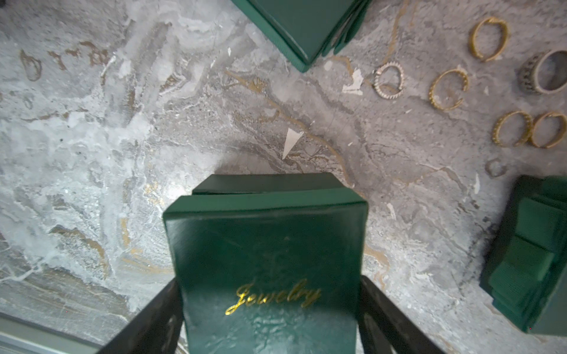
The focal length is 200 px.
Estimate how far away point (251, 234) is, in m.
0.081
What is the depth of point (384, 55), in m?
0.115
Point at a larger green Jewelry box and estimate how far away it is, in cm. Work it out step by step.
Position in the image: (266, 251)
Edges: (173, 263), (361, 263)
Apparent span = 361 - 173 = 188 px
True span ~ 7.9 cm
Depth = focal length * true span / apparent span = 200 * 7.9 / 188 = 8.4 cm
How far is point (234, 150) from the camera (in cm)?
13.2
